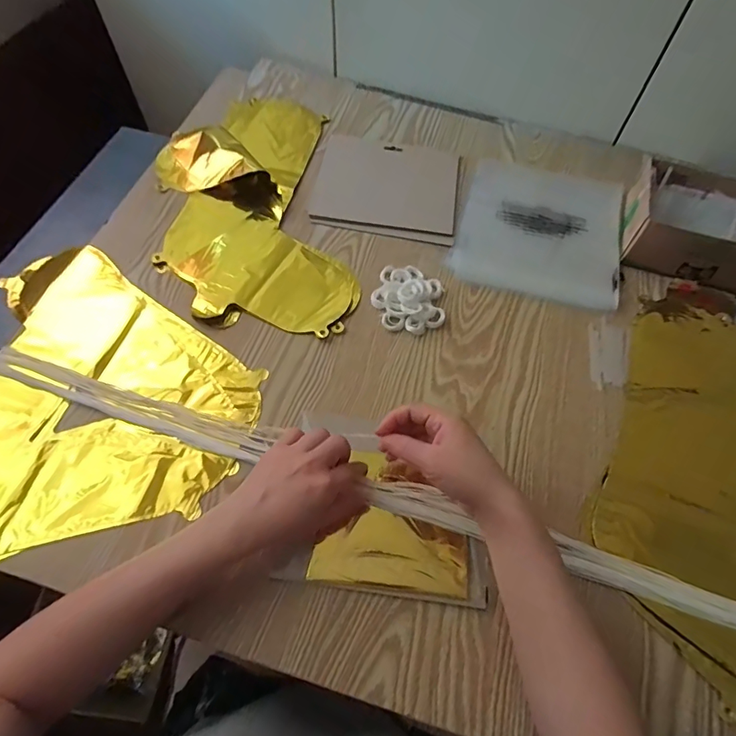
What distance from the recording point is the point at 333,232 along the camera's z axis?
61.8cm

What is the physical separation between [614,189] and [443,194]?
24.5cm

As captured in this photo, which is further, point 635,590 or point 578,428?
point 578,428

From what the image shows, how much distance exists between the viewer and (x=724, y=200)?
0.60m

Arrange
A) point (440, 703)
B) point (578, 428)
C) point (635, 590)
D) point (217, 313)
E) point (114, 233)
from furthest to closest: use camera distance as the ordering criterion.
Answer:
point (114, 233) > point (217, 313) > point (578, 428) > point (635, 590) > point (440, 703)

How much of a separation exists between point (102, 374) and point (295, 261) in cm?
25.5

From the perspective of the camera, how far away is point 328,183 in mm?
661

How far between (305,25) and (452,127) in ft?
1.46

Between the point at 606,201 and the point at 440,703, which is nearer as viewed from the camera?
the point at 440,703

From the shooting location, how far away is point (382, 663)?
1.212 ft

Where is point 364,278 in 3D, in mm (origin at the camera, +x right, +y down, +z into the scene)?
(-4, -111, 578)

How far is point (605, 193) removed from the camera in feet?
2.16

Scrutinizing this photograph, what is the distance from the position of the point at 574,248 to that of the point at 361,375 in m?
0.34

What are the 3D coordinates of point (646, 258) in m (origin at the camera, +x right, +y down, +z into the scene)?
(0.349, -0.136, 0.575)

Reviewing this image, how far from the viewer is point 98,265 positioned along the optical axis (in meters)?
0.57

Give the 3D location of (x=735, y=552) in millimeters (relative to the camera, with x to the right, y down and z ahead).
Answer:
(353, 177, 426)

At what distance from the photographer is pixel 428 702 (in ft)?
1.17

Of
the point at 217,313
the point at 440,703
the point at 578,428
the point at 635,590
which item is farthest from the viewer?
the point at 217,313

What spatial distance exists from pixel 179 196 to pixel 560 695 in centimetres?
68.5

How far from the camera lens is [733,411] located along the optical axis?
1.584 ft

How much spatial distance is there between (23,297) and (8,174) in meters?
0.74

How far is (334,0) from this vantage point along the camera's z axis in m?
0.71

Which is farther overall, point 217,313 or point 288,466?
point 217,313
